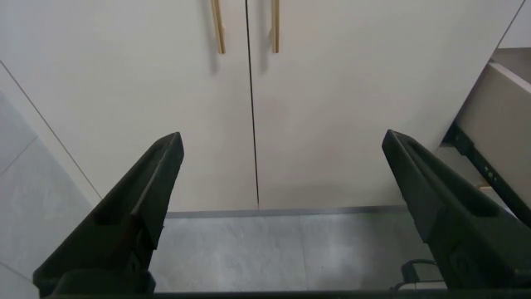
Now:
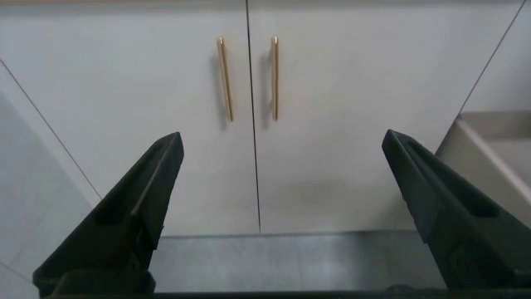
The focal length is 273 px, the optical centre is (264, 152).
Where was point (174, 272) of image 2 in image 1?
[162, 253]
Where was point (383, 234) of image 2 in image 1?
[395, 214]
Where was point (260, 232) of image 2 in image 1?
[258, 208]
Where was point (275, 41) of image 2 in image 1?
out of view
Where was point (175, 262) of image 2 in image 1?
[163, 242]
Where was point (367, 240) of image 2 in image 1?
[378, 220]
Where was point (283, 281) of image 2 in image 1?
[284, 264]
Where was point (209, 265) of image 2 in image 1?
[201, 246]
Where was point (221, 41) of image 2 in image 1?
out of view
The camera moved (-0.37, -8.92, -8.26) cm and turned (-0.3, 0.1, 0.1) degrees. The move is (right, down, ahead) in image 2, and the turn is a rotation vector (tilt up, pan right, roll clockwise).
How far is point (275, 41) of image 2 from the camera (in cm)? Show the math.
In image 1: out of view, so can't triangulate
Depth: about 41.9 cm
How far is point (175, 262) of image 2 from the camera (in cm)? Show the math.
In image 1: (163, 242)
Lens distortion: small
Corrected for the turn = (163, 242) rotated by (0.3, -0.1, -0.1) degrees = (163, 241)
Disparity in y = 241 - 262 = -21 px
Pixels from centre = 241 - 152 = 89 px
Depth = (focal length * move down - pixels from centre * move ahead) / disparity = (273 * (-8.92) - 89 * (-8.26)) / (-21) = (-2435.16 - (-735.14)) / (-21) = -1700.02 / (-21) = 81.0 cm
